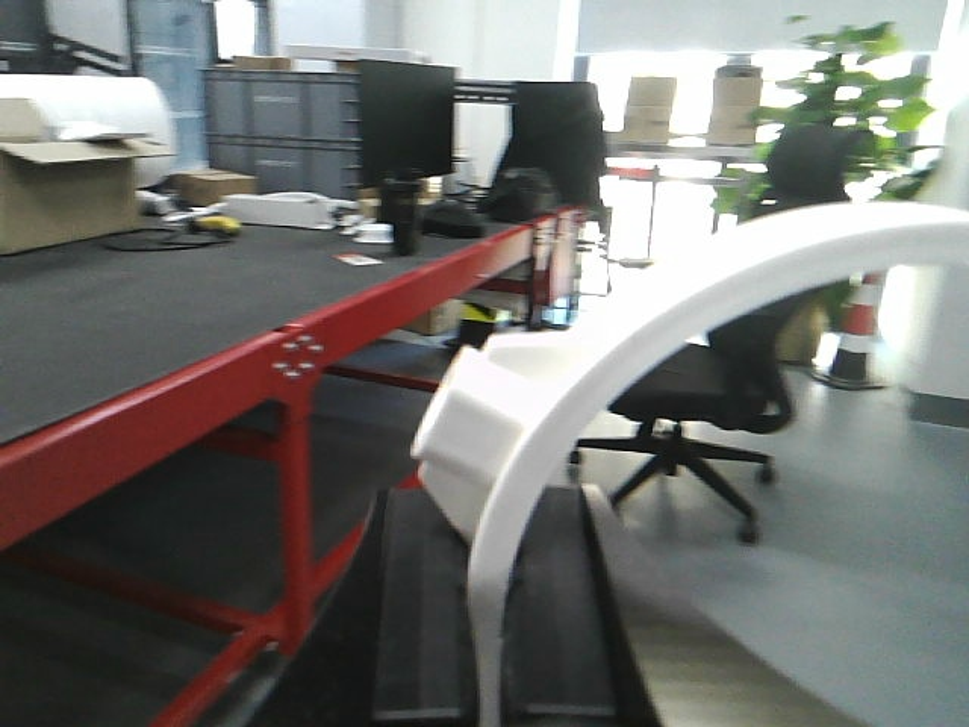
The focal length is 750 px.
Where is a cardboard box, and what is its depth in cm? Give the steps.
Location: (200, 188)
Endpoints: (176, 191), (255, 180)
Size in pixels = sqrt((255 - 176)^2 + (191 - 180)^2) = 80 px
Actual size: about 24.4 cm
Depth = focal length * actual size / size in pixels = 750 * 24.4 / 80 = 228.8 cm
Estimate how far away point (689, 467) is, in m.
2.163
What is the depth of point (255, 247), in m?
1.897
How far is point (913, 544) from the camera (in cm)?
201.1
